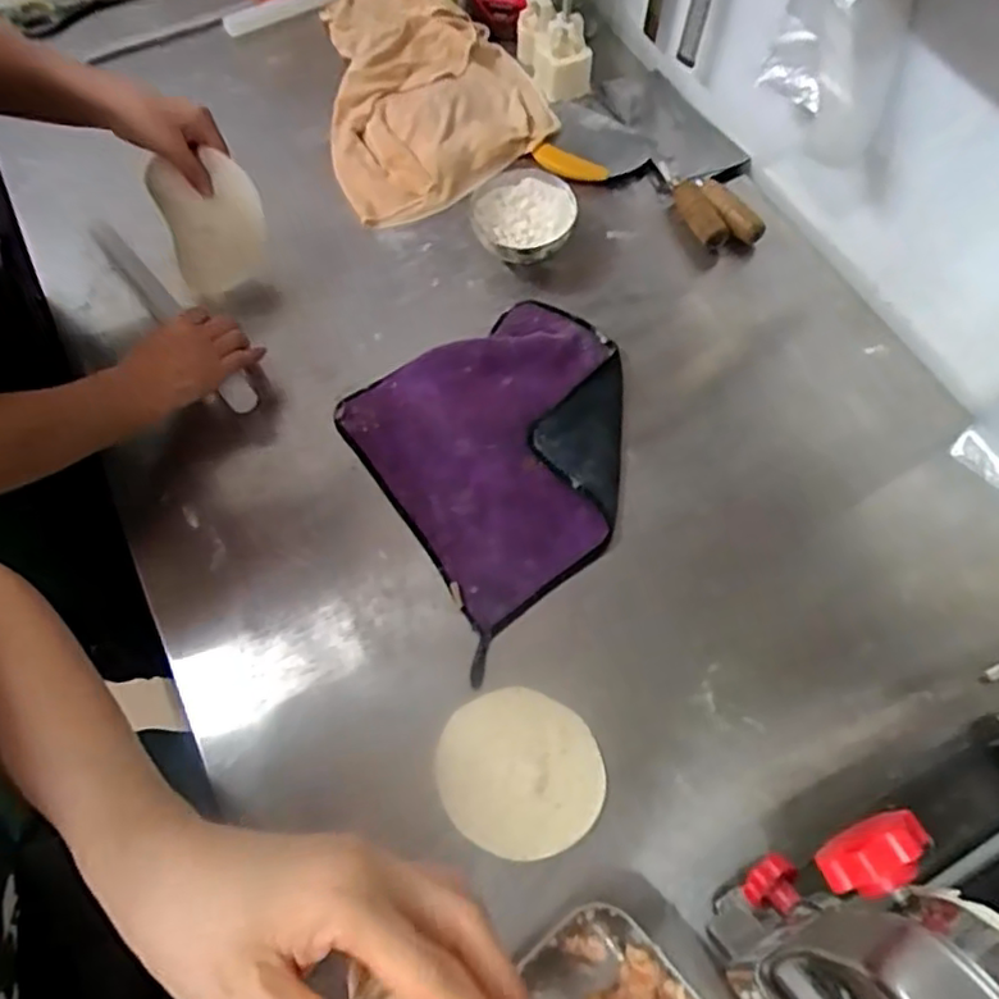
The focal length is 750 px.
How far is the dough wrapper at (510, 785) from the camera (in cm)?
61.5
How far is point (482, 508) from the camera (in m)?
0.729
